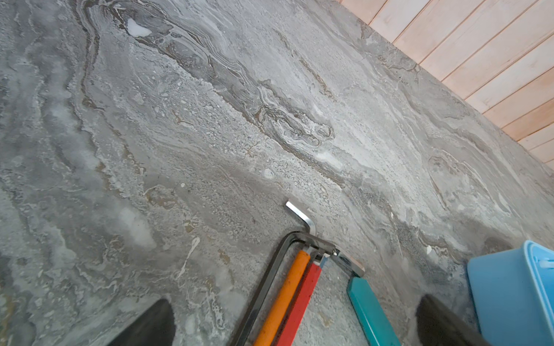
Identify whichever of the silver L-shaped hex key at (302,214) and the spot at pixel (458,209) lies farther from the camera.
spot at pixel (458,209)
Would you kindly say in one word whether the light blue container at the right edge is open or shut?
Open
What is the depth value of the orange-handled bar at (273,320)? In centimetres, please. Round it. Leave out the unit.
19
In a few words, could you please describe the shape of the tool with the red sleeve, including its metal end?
Long and thin, with a bent end
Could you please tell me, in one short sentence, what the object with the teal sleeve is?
It is a hex key.
